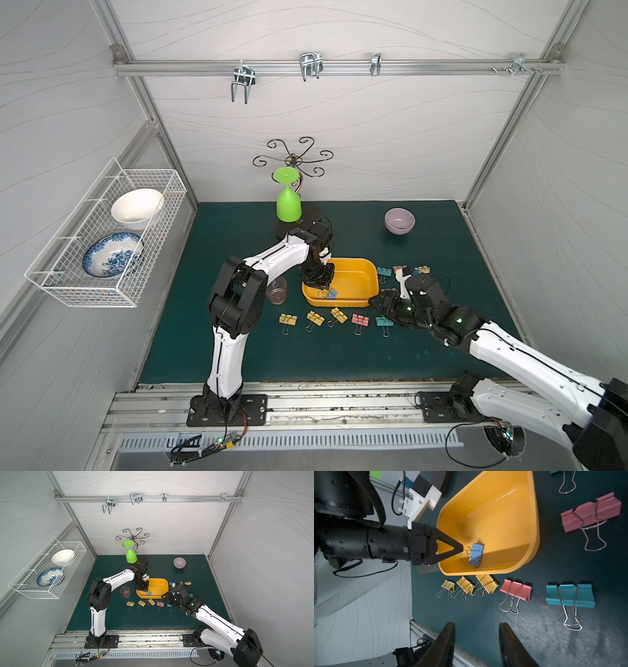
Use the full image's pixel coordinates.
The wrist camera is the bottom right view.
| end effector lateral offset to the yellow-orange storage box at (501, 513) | right: 5.6 cm |
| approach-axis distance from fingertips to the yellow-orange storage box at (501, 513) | 19.7 cm |
